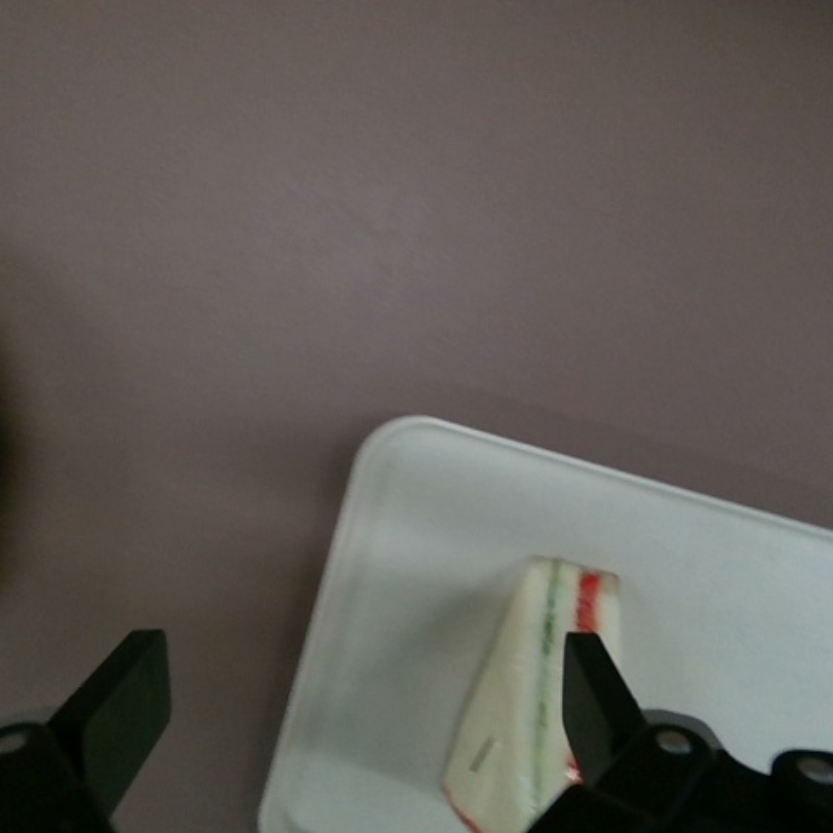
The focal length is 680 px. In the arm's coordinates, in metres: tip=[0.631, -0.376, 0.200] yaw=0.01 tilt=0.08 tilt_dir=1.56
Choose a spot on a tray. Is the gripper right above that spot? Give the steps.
Tray: pixel (795, 634)
Spot straight below the gripper: (395, 494)
Offset right in the picture: about 0.215 m
Offset up in the picture: about -0.079 m
Picture right, in the arm's axes = (cos(yaw), sin(yaw)) = (cos(0.01), sin(0.01)) = (1.000, 0.010)
Picture up, in the arm's axes = (-sin(yaw), cos(yaw)) = (-0.010, 1.000)
Move = offset right * picture right + offset up * picture up = 0.215 * (1.000, 0.010) + (-0.079) * (-0.010, 1.000) = (0.216, -0.077) m
Target = tip + move = (0.631, -0.376) + (0.216, -0.077) = (0.847, -0.453) m
Distance to move = sqrt(0.216^2 + (-0.077)^2) = 0.229 m
Lined up (within 0.02 m)? 0.229 >= 0.02, so no
